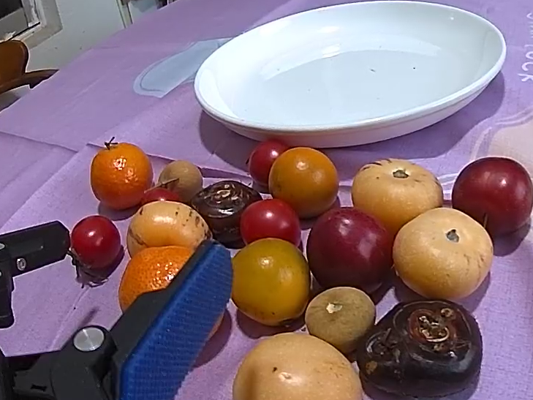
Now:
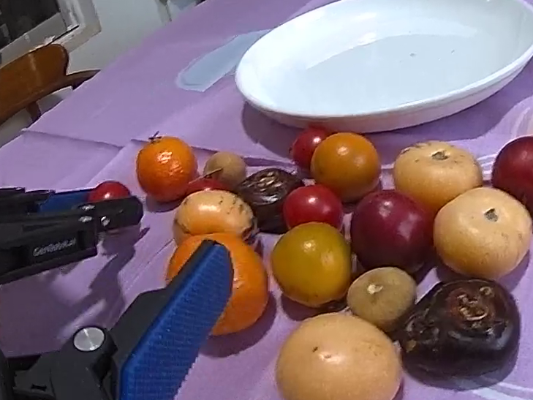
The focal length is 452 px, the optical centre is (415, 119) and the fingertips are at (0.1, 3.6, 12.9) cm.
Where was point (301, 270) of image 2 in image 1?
[258, 287]
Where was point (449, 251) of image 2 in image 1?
[409, 272]
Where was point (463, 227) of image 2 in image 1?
[425, 247]
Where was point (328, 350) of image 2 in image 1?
[288, 370]
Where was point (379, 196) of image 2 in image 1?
[339, 213]
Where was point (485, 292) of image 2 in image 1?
[446, 313]
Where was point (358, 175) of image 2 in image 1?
[317, 190]
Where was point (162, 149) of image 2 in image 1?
[118, 155]
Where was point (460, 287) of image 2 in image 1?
[421, 308]
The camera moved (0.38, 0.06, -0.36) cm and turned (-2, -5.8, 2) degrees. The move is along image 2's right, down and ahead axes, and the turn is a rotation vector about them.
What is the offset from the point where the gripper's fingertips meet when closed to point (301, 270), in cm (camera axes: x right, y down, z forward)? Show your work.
Same point in image 1: (258, 287)
Lens distortion: too large to triangulate
Depth by eye ≈ 17.9 cm
Right of the camera ≈ -4.8 cm
Down from the camera ≈ 6.4 cm
From the fingertips = (right, down, depth) − fingertips = (-4.8, 6.4, 17.9) − (0.1, 3.6, 12.9) = (-4.9, 2.8, 5.0) cm
Between the fingers? no
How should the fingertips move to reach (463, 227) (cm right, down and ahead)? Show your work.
Same point in image 1: (425, 247)
Lens distortion: too large to triangulate
Depth by eye ≈ 18.5 cm
Right of the camera = (x − centre x) × depth ÷ focal length = (463 − 415) × 18.5 ÷ 452 = 2.0 cm
Down from the camera = (y − centre y) × depth ÷ focal length = (227 − 119) × 18.5 ÷ 452 = 4.4 cm
From the fingertips = (right, down, depth) − fingertips = (2.0, 4.4, 18.5) − (0.1, 3.6, 12.9) = (1.9, 0.8, 5.6) cm
Between the fingers? no
